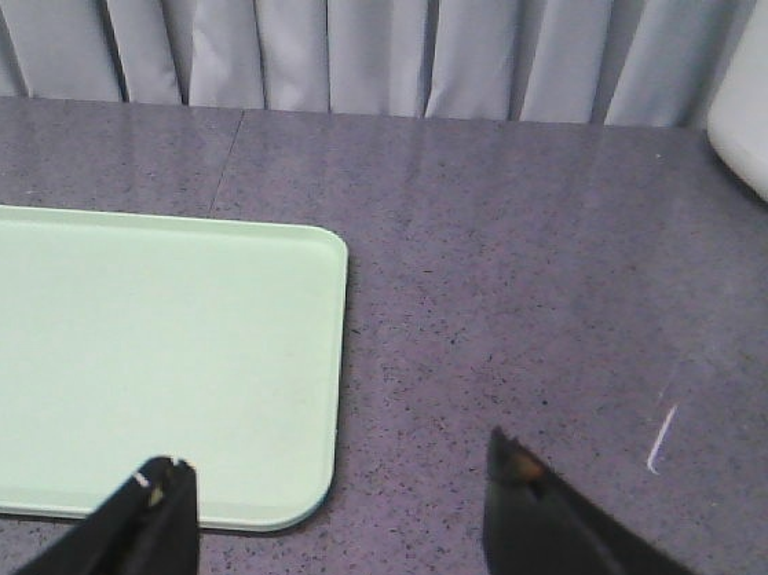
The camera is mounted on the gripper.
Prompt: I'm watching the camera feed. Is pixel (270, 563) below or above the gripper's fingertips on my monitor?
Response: below

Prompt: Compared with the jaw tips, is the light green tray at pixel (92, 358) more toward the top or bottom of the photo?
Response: top

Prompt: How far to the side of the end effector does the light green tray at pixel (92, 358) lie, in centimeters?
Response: left 14.6 cm

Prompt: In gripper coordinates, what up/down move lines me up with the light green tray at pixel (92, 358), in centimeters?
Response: down 10.0 cm

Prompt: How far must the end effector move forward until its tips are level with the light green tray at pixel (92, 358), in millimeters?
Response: 280 mm

